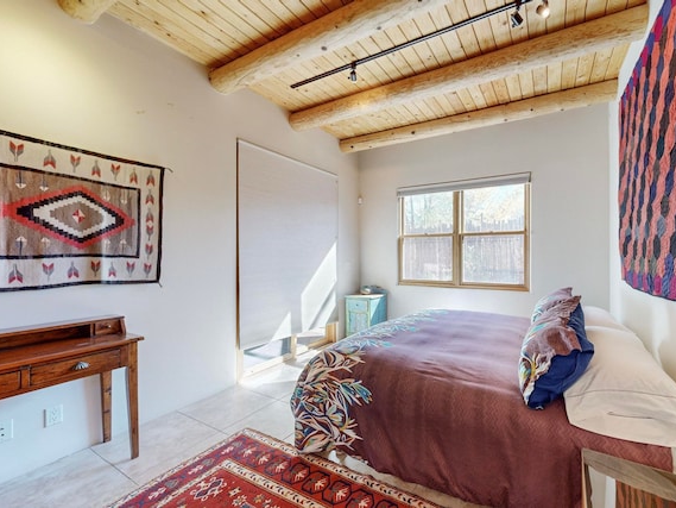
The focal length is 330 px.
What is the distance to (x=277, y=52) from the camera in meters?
2.43

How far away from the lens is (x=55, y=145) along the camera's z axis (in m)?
2.00

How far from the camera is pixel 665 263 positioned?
4.46 feet

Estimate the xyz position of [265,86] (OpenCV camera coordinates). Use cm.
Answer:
(-72, -166, 323)

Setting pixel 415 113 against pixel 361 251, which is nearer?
pixel 415 113

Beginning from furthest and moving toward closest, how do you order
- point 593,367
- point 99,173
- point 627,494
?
1. point 99,173
2. point 593,367
3. point 627,494

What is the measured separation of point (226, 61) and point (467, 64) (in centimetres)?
205

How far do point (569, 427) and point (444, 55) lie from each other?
2718 millimetres

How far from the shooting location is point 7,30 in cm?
184

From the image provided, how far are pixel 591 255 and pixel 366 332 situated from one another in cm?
276

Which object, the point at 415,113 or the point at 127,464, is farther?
the point at 415,113

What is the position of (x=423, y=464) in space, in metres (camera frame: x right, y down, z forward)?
(0.40, 0.98, 1.51)

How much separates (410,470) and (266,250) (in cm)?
241

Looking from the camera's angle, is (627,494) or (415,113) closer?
(627,494)

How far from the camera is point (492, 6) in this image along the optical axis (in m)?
2.13

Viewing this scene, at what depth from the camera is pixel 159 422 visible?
2.45m

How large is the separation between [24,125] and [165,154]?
827 mm

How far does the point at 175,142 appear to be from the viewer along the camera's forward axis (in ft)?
8.68

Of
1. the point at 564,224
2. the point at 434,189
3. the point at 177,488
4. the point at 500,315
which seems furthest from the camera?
the point at 434,189

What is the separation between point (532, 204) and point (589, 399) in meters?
3.00

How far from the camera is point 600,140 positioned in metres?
3.41

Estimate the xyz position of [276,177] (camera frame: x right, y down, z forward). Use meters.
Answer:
(-0.67, -0.83, 3.55)

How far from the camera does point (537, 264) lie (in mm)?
3714
